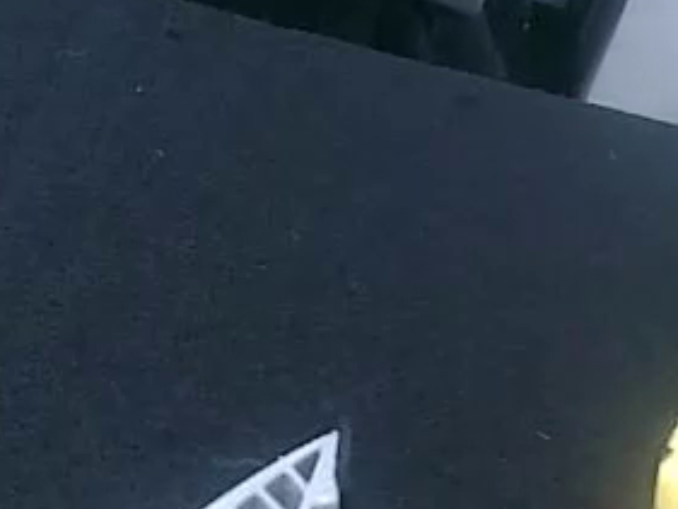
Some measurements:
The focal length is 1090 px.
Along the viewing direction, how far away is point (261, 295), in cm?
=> It's 32.3 centimeters away.
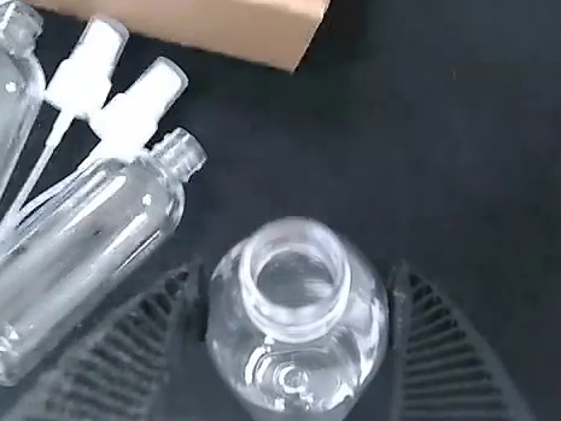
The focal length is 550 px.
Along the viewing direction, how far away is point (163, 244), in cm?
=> It's 23.9 centimeters away.
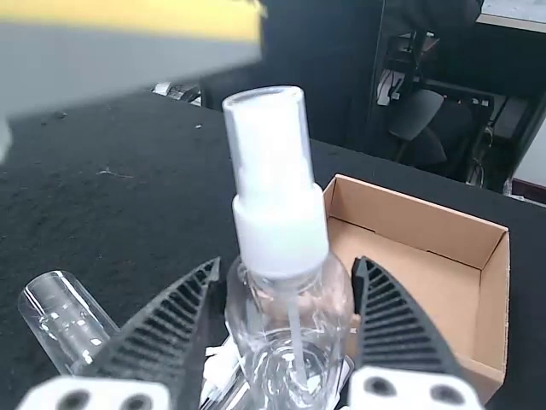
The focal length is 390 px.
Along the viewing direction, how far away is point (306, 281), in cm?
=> It's 11.7 centimeters away.
